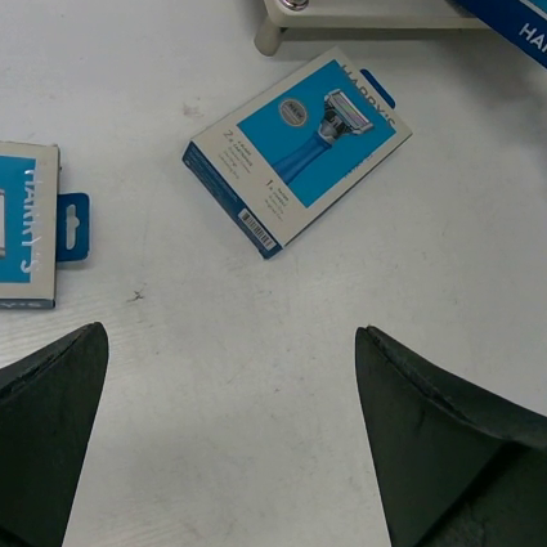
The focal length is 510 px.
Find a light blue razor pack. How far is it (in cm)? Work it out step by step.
Location: (287, 153)
Edge pixels: (259, 96), (342, 194)
Size in the image = √((342 - 259)² + (194 - 96)²) = 128 px
Real size ≈ 10.8 cm
Distance from the camera = focal length × real size / size in the image = 510 × 10.8 / 128 = 43.0 cm
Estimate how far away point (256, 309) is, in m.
0.41
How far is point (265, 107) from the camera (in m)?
0.42
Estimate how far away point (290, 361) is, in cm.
41.2
